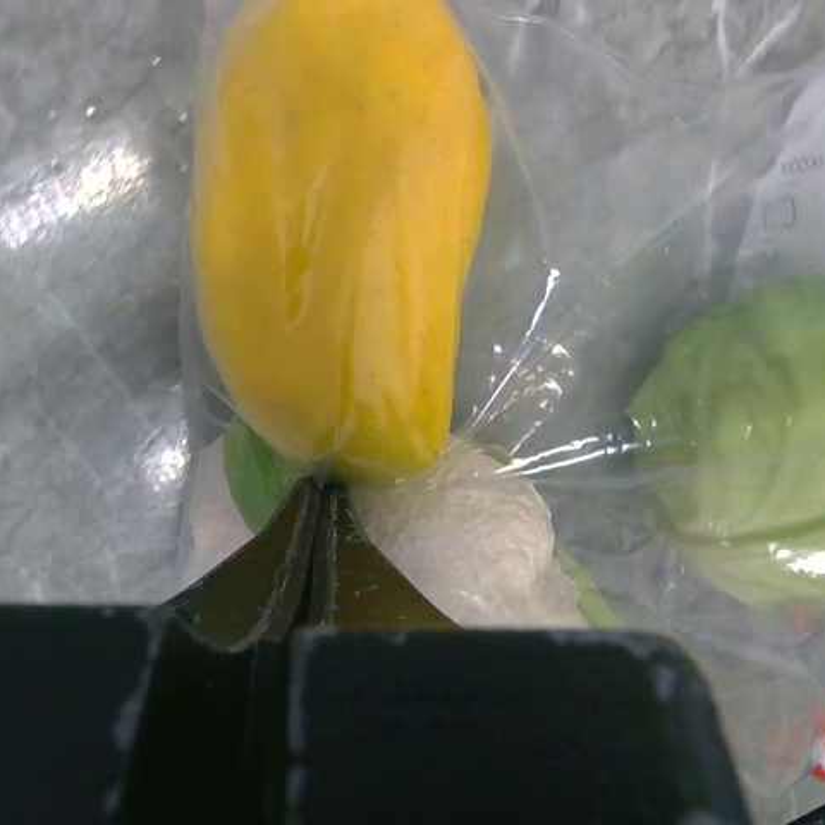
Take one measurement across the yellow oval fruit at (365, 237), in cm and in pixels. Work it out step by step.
Actual size ≈ 6.0 cm
Opposite edges: (191, 222), (475, 247)
Apparent size = √((475 - 191)² + (247 - 222)²) = 285 px
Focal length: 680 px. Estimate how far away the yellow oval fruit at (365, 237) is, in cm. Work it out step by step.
Depth = focal length · actual size / apparent size = 680 · 6.0 / 285 = 14.3 cm
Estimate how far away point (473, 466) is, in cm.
16.4
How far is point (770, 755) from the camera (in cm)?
32.0
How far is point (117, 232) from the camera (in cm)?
18.3
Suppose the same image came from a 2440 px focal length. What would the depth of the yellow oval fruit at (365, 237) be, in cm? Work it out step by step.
Depth = focal length · actual size / apparent size = 2440 · 6.0 / 285 = 51.4 cm
